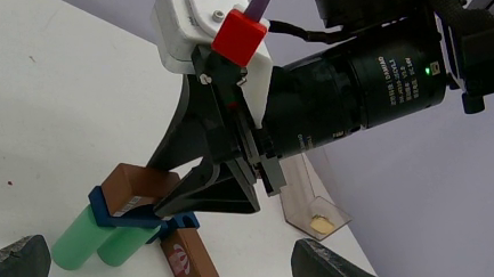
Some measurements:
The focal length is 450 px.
Is the blue block at (140, 218) at a distance of less than 20 in from the tips of the gripper fingers? True or false? Answer: true
how far forward along the gripper's axis is the brown block at (184, 249) relative to the finger tips
No need to be exact. Answer: 6 in
